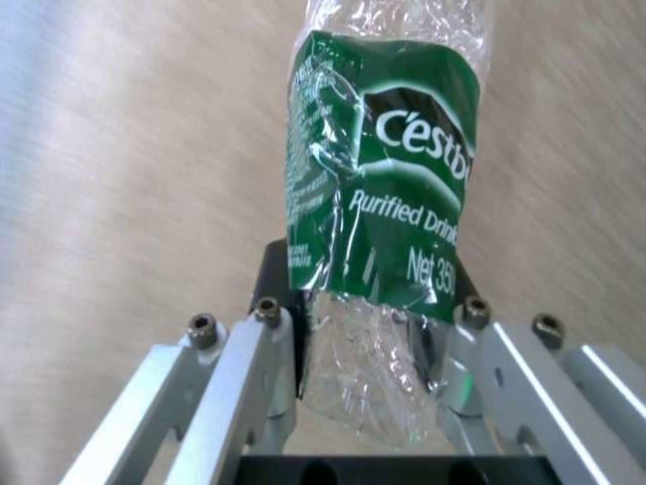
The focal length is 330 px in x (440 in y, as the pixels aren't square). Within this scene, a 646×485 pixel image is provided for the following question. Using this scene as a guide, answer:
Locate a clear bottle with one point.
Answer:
(384,182)

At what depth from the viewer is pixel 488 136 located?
17.9 centimetres

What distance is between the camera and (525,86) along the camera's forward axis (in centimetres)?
17.3
